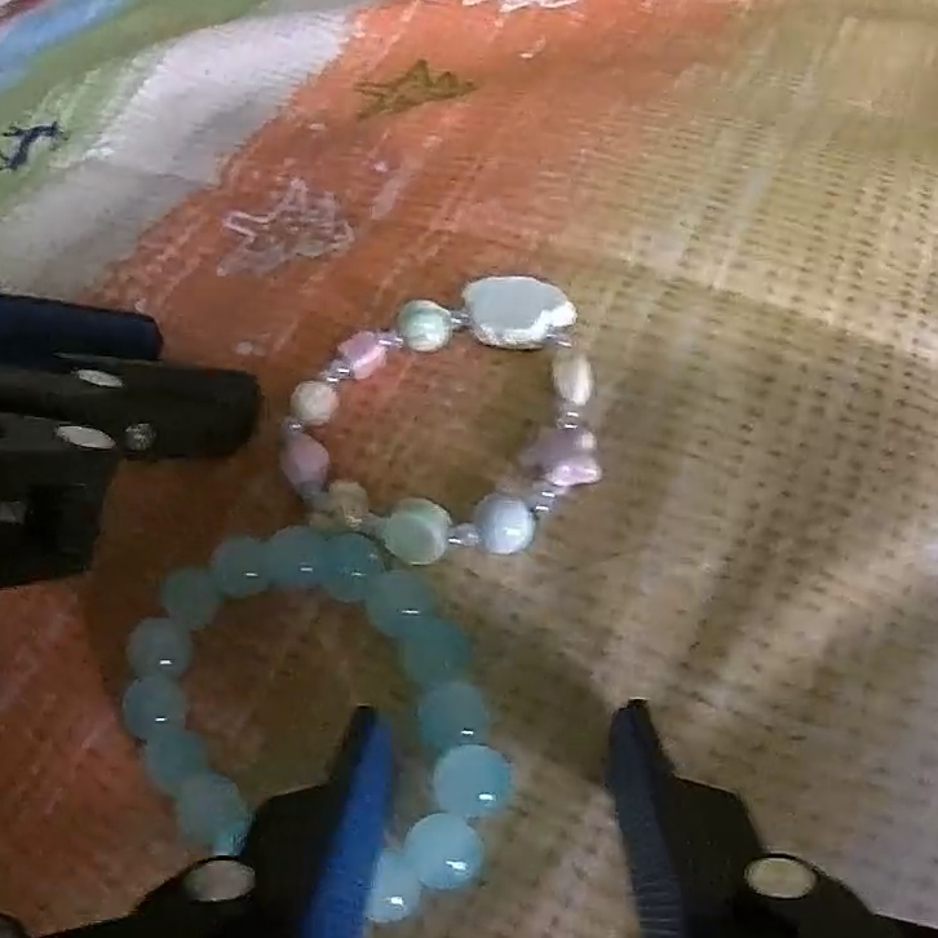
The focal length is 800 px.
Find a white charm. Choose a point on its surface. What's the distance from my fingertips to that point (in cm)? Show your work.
Where the fingertips would meet: at (519, 764), depth ≈ 12.9 cm
White charm: at (512, 313), depth ≈ 15.8 cm
Ahead = object depth - fingertip depth = 15.8 - 12.9 = 2.9 cm
Right of the fingertips ≈ -0.1 cm
Down from the fingertips ≈ -8.4 cm
Straight-line distance = sqrt(ahead^2 + right^2 + down^2) = sqrt(2.9^2 + (-0.1)^2 + (-8.4)^2) = 8.9 cm
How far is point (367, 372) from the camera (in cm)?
15.8
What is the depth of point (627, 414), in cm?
14.6
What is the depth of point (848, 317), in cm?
14.9
